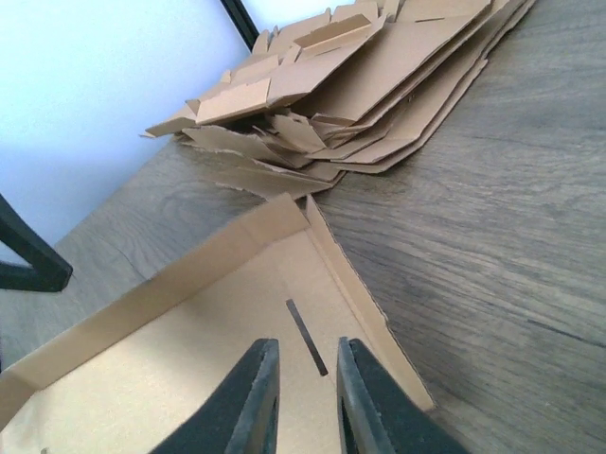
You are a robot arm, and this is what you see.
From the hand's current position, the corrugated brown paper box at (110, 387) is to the left.
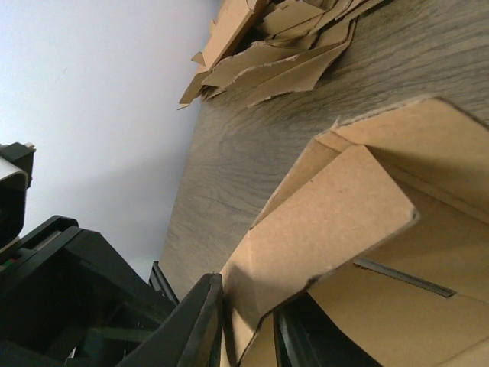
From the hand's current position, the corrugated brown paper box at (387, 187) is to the right.
